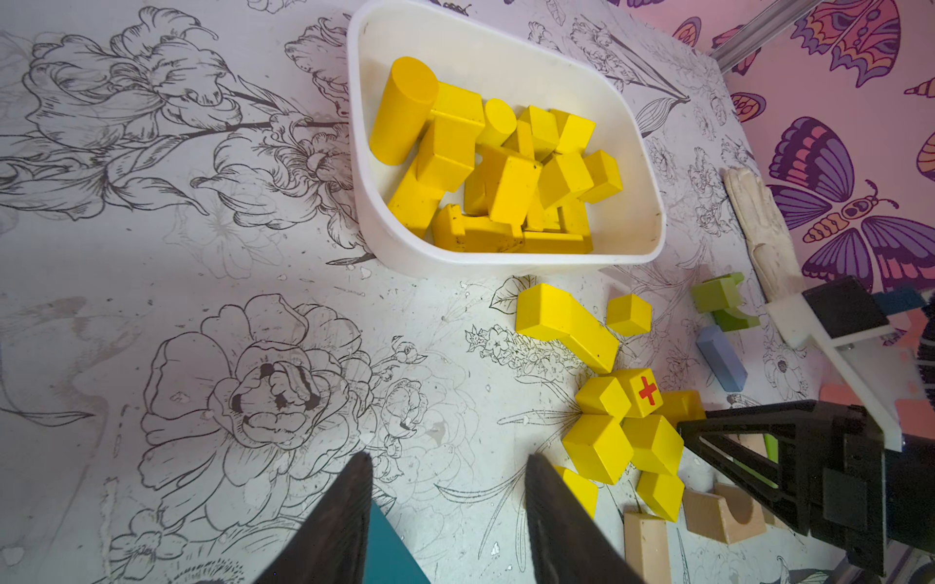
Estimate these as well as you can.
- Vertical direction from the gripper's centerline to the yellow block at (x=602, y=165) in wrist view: up
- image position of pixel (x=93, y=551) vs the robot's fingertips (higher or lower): lower
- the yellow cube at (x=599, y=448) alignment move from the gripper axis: right by 4 inches; down by 4 inches
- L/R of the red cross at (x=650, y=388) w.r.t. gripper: right
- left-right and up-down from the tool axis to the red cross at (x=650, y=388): right by 6 inches; down by 4 inches
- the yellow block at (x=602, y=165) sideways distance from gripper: right by 5 inches
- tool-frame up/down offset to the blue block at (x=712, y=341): down by 4 inches
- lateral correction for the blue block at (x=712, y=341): right by 11 inches
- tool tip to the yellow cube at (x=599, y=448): 7 inches
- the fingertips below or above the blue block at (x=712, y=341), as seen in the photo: below
